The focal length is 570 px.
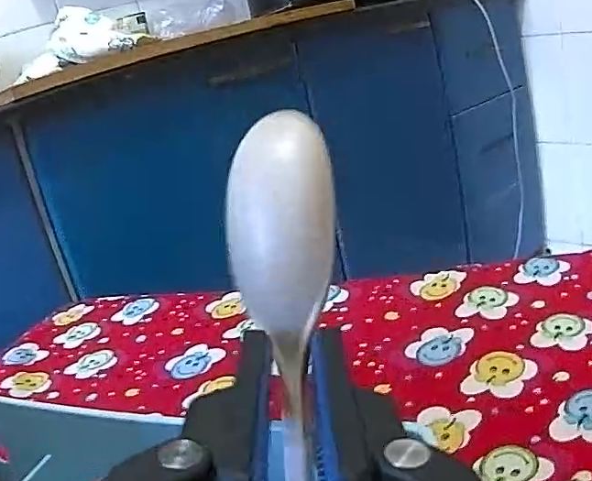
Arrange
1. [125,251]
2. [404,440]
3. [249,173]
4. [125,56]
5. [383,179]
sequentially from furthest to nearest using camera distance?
1. [383,179]
2. [125,251]
3. [125,56]
4. [249,173]
5. [404,440]

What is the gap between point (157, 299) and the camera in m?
0.471

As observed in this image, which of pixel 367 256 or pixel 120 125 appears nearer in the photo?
pixel 120 125

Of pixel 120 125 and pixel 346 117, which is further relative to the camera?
pixel 346 117

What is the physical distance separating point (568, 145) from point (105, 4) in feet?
4.033

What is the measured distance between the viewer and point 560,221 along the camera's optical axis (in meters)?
1.492

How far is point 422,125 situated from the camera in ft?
3.683

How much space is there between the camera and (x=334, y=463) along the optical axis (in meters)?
0.083

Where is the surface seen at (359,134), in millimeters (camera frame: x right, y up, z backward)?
(117, 193, -1012)

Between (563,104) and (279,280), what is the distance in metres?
1.452

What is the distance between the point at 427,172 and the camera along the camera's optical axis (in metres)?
1.155

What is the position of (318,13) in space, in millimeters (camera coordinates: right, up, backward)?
(38, 376, -880)

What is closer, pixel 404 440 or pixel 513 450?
pixel 404 440

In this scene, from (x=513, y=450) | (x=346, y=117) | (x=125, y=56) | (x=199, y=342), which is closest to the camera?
(x=513, y=450)

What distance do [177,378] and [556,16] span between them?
1333 millimetres

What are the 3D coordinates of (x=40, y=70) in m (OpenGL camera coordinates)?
(-0.372, 0.244, -0.732)

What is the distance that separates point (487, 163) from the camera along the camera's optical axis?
129.7 cm

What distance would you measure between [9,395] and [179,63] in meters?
0.544

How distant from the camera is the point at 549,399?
25.0 centimetres

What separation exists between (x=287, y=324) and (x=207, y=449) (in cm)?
5.0

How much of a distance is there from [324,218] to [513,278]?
0.266 meters

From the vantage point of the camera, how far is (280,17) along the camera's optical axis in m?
0.833

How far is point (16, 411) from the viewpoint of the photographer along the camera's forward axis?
167 mm
